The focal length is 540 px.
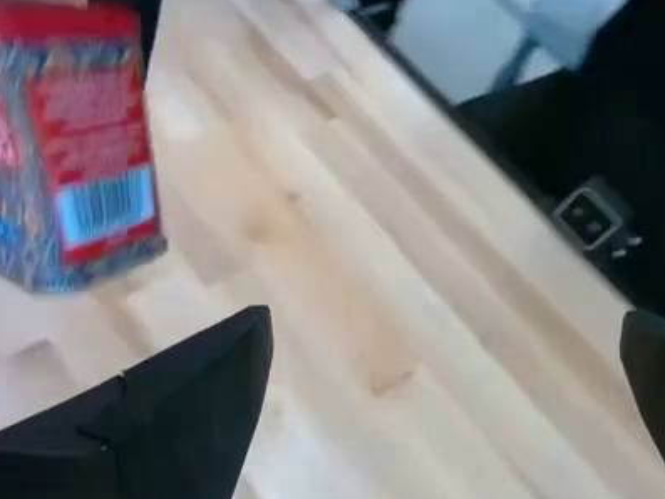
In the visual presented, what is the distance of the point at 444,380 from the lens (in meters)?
0.363

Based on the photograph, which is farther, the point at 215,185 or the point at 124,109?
the point at 215,185

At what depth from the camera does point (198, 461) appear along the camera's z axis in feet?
0.264

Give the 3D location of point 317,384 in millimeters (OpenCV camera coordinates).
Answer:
(-8, 84, 345)

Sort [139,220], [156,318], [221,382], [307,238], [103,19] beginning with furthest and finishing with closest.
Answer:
[307,238] → [156,318] → [139,220] → [103,19] → [221,382]

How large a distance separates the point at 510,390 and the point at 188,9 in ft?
1.376

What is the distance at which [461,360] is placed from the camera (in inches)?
14.70

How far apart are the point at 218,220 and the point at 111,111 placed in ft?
0.732

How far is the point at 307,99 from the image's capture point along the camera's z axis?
0.470 m

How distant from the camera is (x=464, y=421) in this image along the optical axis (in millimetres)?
352

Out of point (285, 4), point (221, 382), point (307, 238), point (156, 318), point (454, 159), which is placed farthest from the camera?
point (285, 4)

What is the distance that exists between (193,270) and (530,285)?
0.253m

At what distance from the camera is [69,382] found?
0.318 metres

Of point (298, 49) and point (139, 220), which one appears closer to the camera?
point (139, 220)

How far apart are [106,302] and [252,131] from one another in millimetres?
171

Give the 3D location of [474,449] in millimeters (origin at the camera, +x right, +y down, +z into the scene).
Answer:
(92, 129, 344)

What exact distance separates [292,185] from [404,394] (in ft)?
0.578

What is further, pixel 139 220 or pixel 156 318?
pixel 156 318

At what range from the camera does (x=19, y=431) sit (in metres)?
0.065

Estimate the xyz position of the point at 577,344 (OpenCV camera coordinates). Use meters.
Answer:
(0.189, 0.073, 0.401)

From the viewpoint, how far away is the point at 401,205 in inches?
17.03

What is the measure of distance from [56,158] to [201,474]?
11.4 cm

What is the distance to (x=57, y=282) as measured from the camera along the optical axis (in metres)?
0.175
